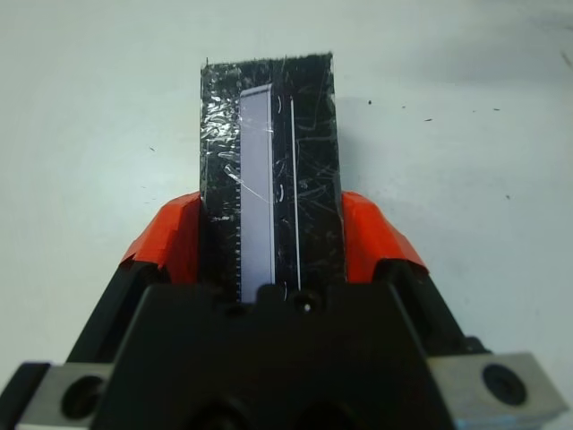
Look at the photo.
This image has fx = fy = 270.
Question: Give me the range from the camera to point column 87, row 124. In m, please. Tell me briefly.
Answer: I'd estimate 0.154 m.

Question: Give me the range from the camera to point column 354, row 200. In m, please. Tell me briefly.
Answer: I'd estimate 0.106 m.

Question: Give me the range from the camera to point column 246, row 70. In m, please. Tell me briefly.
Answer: I'd estimate 0.121 m.

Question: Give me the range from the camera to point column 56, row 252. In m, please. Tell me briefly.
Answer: I'd estimate 0.133 m.

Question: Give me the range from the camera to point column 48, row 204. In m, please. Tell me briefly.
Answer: I'd estimate 0.141 m.

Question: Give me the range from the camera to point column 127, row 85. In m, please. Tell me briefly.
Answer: I'd estimate 0.161 m.

